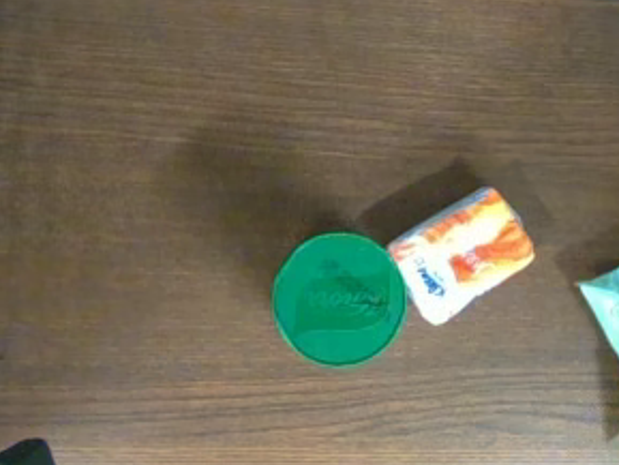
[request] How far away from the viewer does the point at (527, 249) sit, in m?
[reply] 0.397 meters
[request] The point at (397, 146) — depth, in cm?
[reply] 42.7 centimeters
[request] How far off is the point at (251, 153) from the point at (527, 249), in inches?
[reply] 6.9 inches
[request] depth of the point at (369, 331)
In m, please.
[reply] 0.342 meters
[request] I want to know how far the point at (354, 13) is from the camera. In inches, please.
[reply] 16.9 inches
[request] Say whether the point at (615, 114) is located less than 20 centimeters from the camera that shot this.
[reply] no
